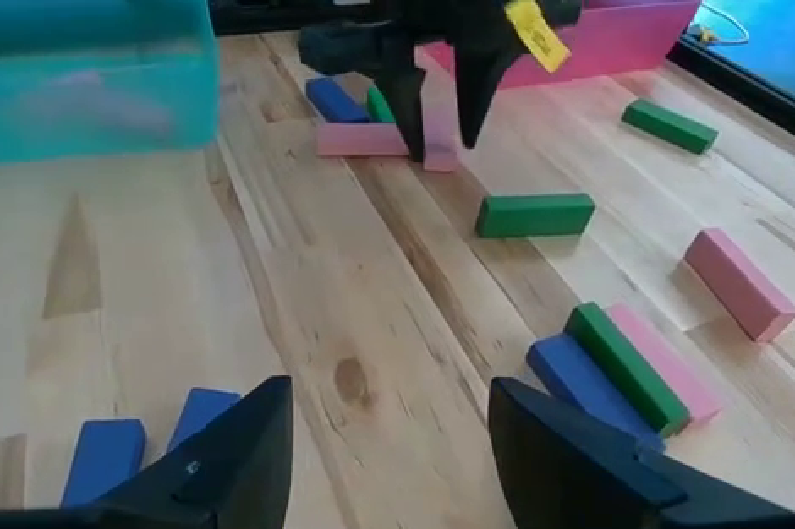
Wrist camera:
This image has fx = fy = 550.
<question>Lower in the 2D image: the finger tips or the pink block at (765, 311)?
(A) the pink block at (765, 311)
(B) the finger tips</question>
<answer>B</answer>
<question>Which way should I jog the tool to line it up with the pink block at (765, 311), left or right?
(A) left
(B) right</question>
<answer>B</answer>
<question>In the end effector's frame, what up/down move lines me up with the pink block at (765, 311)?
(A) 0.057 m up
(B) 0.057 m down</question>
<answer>B</answer>
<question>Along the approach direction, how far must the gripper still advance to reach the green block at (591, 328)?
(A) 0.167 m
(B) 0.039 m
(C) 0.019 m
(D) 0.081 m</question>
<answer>A</answer>
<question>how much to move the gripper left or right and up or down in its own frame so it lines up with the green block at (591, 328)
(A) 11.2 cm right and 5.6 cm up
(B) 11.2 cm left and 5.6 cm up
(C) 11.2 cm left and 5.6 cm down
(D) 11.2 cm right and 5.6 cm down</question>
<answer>D</answer>
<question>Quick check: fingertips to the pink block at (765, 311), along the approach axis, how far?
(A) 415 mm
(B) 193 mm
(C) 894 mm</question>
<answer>B</answer>
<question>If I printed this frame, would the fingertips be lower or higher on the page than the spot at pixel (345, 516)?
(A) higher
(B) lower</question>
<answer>A</answer>
